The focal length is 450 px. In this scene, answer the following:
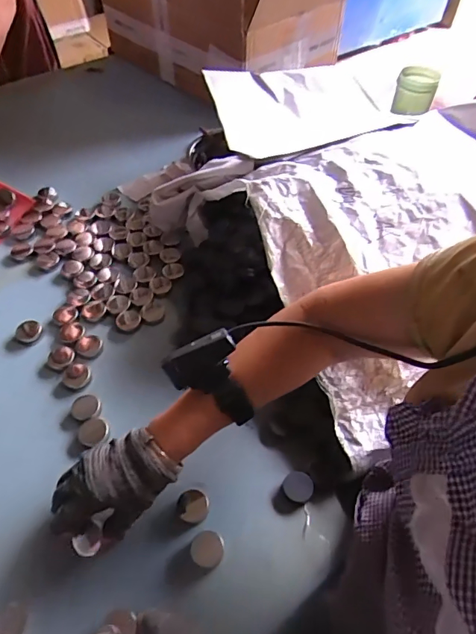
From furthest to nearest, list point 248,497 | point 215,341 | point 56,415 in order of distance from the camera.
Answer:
1. point 56,415
2. point 248,497
3. point 215,341

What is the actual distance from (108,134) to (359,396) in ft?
3.372

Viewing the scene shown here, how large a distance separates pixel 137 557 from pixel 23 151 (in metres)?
1.023

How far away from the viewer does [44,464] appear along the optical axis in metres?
0.526

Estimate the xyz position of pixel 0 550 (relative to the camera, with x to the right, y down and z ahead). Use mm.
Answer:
(-245, 242, 469)

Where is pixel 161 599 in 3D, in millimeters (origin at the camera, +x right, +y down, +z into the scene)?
(-74, 273, 439)

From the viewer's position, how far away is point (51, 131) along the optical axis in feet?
3.942

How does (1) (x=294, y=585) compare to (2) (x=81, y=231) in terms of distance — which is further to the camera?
(2) (x=81, y=231)

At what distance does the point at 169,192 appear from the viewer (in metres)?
0.720

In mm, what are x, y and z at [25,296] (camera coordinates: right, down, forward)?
(-319, -31, 683)

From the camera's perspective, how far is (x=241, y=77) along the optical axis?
31.81 inches

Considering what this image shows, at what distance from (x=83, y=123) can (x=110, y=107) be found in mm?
91

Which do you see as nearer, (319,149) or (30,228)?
(319,149)

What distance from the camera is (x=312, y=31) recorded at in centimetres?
96.1

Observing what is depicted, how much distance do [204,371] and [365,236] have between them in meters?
0.286

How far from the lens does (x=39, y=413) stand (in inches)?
22.18

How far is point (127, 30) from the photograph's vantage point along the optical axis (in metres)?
1.108

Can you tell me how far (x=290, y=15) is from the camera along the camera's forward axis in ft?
2.891

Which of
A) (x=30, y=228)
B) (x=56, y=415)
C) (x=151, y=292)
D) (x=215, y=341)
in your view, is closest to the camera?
(x=215, y=341)

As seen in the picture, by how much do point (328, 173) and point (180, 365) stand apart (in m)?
0.365

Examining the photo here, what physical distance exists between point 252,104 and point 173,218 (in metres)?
0.330

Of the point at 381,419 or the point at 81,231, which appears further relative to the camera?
the point at 81,231

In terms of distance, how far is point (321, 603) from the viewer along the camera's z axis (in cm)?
43.9
